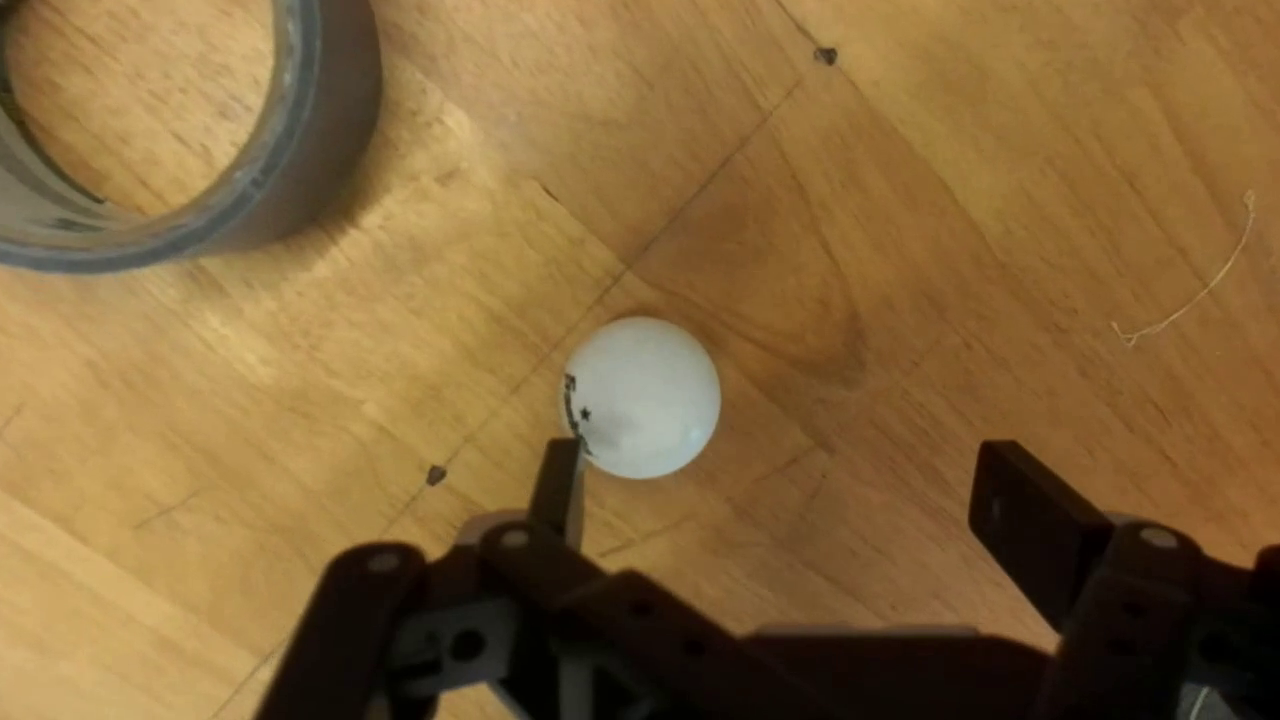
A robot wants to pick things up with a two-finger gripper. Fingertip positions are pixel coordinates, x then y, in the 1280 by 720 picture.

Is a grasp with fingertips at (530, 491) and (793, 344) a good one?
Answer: Yes

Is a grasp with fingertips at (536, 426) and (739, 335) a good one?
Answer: Yes

